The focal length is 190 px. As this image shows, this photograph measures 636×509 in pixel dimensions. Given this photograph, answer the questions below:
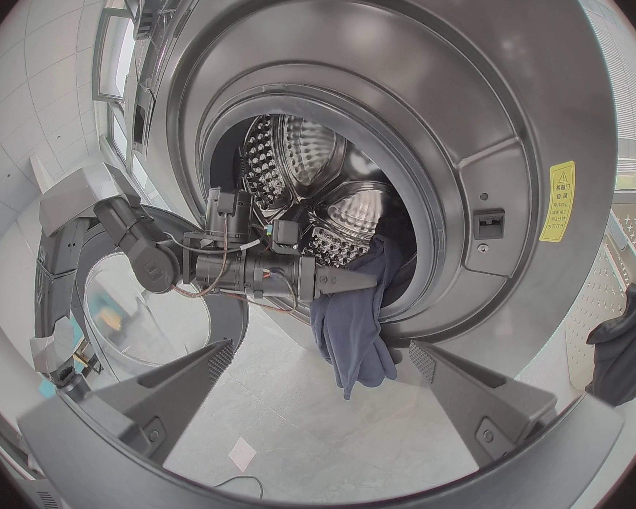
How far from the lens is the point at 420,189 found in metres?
0.11

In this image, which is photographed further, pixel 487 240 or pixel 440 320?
pixel 440 320

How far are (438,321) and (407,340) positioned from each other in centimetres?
8.0

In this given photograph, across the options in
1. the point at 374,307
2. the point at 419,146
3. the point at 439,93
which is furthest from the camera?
the point at 374,307

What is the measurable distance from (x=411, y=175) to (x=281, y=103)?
0.341 ft

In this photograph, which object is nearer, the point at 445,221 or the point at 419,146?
the point at 419,146

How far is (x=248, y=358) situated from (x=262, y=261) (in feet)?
2.31

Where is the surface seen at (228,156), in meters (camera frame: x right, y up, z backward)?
(-0.119, 0.130, -0.220)

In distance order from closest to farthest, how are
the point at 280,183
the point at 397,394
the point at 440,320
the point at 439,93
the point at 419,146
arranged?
the point at 439,93 → the point at 419,146 → the point at 440,320 → the point at 397,394 → the point at 280,183

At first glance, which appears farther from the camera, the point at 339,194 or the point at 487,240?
the point at 339,194

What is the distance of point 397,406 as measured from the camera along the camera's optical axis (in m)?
0.37

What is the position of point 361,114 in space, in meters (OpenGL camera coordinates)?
(0.026, 0.085, -0.097)

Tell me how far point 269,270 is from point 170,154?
24.3 cm

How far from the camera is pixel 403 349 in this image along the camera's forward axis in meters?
0.27

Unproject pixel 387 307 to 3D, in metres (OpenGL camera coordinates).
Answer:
(0.087, -0.066, -0.225)

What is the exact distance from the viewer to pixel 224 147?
192mm

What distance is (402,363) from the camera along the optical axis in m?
0.32

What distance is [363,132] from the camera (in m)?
0.10

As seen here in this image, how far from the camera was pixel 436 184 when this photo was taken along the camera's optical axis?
10.7 centimetres

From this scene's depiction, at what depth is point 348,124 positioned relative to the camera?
0.10 meters

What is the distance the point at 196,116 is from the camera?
0.518 ft

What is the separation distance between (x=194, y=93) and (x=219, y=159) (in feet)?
0.28

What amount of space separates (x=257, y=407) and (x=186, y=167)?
70.1 centimetres
